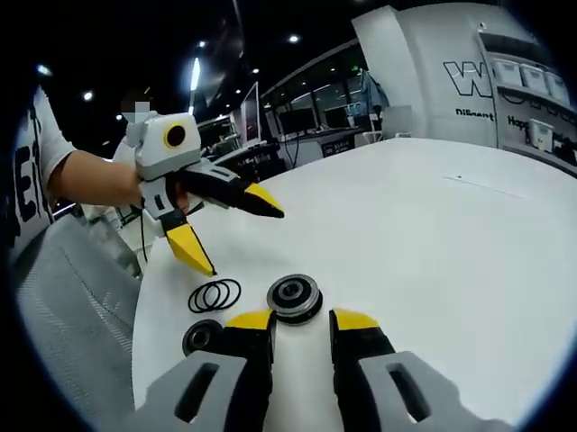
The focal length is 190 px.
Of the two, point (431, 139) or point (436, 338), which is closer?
point (436, 338)

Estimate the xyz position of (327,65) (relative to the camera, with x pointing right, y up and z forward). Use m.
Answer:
(0.620, 3.127, 2.831)

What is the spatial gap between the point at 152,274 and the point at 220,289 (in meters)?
0.168

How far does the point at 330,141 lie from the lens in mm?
1997

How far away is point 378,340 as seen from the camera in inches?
2.64

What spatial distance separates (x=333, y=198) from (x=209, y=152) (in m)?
3.643

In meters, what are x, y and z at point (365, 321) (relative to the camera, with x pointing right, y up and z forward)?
(0.035, -0.051, 0.083)

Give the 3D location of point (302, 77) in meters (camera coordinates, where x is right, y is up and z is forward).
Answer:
(0.130, 3.229, 3.401)

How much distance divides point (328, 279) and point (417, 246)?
0.099 metres

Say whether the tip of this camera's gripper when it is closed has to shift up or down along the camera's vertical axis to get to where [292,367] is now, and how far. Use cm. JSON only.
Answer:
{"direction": "down", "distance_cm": 3.5}

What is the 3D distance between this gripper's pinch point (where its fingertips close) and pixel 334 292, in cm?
3.7

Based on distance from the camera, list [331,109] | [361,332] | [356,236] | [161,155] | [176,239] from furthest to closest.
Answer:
[331,109], [356,236], [161,155], [176,239], [361,332]

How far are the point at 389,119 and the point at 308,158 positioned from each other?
114.8 cm

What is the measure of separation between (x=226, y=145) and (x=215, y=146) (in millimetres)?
276

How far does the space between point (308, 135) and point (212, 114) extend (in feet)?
10.805

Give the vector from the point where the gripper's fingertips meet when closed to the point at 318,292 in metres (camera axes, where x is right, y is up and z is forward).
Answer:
(0.013, 0.008, 0.010)

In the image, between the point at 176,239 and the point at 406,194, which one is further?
the point at 406,194

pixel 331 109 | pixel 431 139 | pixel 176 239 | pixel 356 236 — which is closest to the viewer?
pixel 176 239

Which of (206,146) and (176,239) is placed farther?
(206,146)

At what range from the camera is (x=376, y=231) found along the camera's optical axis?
211mm

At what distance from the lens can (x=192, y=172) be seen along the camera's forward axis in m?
0.190

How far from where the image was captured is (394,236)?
7.60 inches

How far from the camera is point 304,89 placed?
355.1 cm

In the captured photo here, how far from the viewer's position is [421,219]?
0.205m

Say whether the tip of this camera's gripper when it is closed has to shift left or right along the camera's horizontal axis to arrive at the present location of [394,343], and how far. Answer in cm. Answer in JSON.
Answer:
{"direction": "right", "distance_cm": 6.0}

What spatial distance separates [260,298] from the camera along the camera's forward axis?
16.4 cm

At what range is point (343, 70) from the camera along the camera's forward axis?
2696mm
